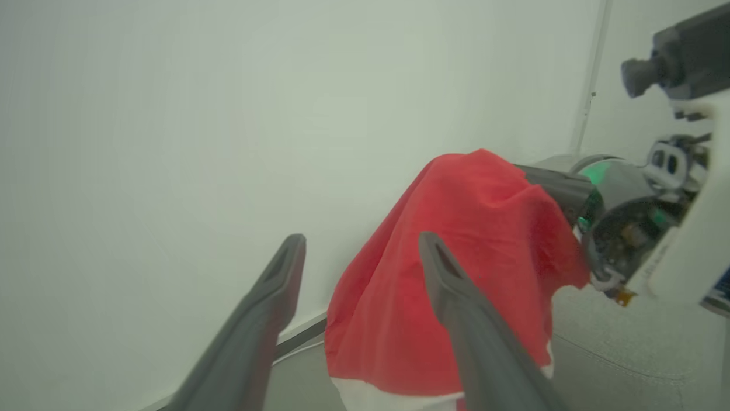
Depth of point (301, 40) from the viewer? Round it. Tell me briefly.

I'd say 0.54 metres.

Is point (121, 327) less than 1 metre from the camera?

Yep

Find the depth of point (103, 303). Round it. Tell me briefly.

Close to 0.47 metres.

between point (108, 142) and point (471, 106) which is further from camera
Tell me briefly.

Point (471, 106) is the more distant one.

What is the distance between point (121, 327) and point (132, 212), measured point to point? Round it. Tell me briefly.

Around 0.22 metres.

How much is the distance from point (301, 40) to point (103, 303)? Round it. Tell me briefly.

It's about 0.58 metres.

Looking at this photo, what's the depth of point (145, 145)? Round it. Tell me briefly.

It's about 0.45 metres away.

